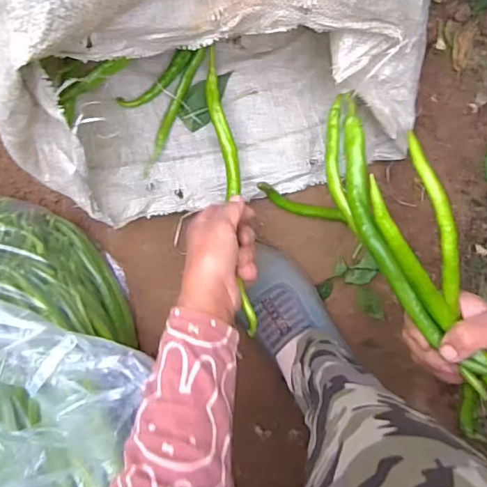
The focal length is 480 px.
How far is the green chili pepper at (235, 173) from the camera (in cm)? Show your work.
Edges: (209, 51), (257, 325)
Actual size ≈ 27.4 cm
Apparent size = sqrt((257 - 209)^2 + (325 - 51)^2) = 278 px
Distance from the camera = focal length * actual size / apparent size = 480 * 27.4 / 278 = 47.3 cm
